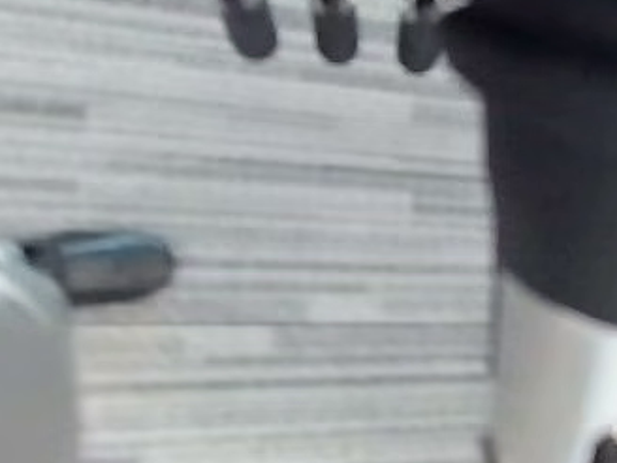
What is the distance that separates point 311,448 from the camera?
2.033 feet

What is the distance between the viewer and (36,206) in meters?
0.596

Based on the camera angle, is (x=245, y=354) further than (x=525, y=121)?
Yes

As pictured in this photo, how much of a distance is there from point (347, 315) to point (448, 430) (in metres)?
0.169

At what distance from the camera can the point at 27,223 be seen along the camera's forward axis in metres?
0.596

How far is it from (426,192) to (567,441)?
558mm

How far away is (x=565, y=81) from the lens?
0.167ft

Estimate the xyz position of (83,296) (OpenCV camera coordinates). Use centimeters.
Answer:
(-20.6, 5.7, 59.5)

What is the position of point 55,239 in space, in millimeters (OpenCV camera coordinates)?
(-232, 3, 593)

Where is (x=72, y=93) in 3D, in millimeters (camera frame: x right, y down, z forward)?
(-226, -138, 596)

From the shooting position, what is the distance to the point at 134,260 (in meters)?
0.593

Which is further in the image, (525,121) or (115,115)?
(115,115)

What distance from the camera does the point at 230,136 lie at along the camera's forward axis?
60.6 centimetres

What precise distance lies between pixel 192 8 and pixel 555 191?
60.9cm

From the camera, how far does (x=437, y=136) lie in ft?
2.044

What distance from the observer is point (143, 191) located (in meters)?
0.601

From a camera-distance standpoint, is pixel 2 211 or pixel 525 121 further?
pixel 2 211

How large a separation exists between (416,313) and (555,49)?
59.2cm

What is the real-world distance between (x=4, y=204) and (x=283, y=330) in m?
0.286

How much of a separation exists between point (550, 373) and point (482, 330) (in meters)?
0.592

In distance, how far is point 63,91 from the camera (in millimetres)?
595
